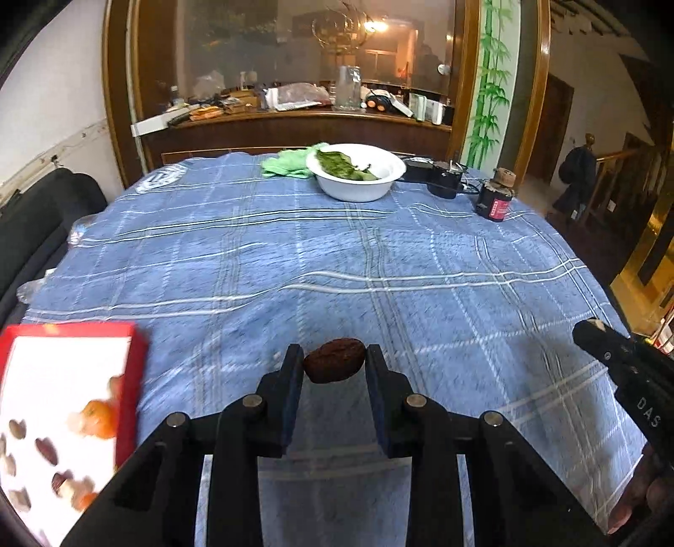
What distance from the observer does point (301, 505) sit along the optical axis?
107 millimetres

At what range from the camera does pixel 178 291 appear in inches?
8.61

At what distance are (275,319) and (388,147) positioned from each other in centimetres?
63.2

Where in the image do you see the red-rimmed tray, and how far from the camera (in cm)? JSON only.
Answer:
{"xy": [134, 379], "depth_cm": 14.1}

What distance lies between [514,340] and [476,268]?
99mm

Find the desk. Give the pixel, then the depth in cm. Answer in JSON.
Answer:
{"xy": [379, 269], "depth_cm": 24.8}

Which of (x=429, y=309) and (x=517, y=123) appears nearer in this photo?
(x=429, y=309)

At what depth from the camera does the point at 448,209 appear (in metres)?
0.361

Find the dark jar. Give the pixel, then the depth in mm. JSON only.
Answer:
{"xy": [496, 202], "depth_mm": 332}

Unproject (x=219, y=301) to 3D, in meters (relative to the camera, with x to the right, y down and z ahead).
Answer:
(-0.101, 0.015, 0.213)

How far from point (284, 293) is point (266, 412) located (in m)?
0.144

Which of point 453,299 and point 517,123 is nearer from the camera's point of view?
point 453,299

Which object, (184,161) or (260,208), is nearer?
(260,208)

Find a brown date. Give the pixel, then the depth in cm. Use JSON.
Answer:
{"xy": [335, 361], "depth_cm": 10.3}

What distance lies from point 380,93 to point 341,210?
60.2 centimetres

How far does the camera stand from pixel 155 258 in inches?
9.93

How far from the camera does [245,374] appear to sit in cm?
16.7

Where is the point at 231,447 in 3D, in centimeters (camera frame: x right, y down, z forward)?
(-2.6, 4.1, 5.3)

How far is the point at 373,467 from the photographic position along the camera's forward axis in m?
0.126

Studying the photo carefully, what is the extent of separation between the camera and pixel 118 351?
0.526 ft

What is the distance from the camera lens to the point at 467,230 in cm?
31.6
